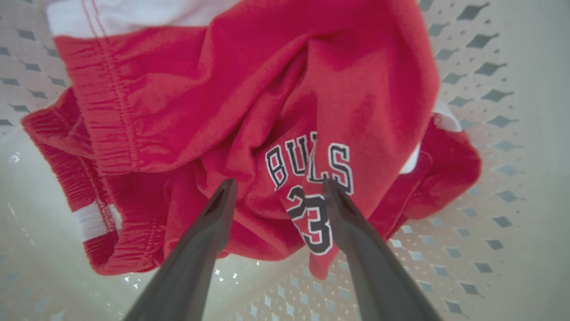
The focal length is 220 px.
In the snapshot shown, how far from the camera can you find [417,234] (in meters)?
0.125

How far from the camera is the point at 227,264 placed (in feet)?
0.540

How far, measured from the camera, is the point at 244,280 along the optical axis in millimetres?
166

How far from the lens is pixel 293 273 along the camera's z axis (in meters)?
0.161

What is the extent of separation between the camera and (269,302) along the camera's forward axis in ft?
0.506

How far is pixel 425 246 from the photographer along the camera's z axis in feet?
0.392

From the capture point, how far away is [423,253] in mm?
120

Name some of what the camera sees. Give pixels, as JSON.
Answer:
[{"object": "clothing", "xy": [250, 103]}]
